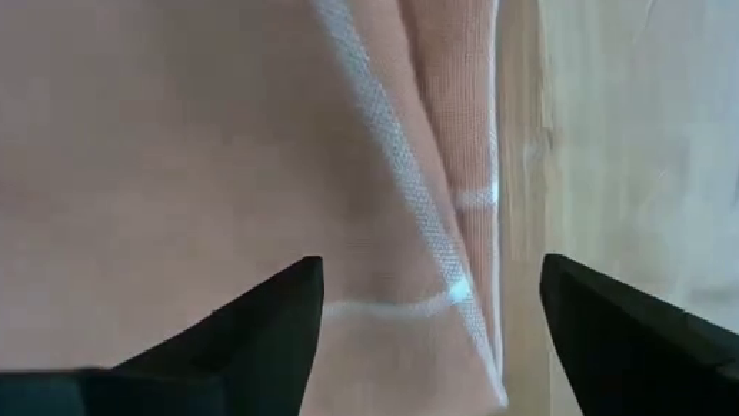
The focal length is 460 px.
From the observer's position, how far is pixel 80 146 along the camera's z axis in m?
0.151

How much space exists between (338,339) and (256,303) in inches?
4.29

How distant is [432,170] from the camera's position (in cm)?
14.4

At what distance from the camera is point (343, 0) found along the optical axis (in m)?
0.124

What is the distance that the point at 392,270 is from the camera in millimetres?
164

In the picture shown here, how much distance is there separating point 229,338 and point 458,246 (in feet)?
0.334

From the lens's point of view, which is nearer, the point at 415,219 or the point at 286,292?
the point at 286,292

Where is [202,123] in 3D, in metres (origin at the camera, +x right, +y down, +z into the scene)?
(-0.051, -0.026, 0.144)

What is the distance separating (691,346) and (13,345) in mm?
234

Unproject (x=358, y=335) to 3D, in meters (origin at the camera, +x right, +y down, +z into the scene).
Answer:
(-0.004, 0.049, 0.179)

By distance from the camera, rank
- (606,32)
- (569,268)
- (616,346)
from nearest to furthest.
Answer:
1. (616,346)
2. (569,268)
3. (606,32)

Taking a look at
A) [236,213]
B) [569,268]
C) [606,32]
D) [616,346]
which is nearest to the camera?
[616,346]

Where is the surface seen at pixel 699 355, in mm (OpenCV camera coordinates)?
(45, 20, 61)

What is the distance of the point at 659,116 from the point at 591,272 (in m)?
0.067

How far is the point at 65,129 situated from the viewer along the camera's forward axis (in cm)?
14.9

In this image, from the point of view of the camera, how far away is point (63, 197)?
16.1cm

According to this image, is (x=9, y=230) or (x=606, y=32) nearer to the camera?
(x=606, y=32)

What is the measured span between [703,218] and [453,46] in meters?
0.099

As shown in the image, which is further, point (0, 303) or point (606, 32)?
point (0, 303)

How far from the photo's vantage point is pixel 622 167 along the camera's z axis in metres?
0.139

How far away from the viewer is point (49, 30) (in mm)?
135

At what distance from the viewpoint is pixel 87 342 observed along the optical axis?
0.192m

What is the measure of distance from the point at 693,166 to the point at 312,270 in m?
0.122
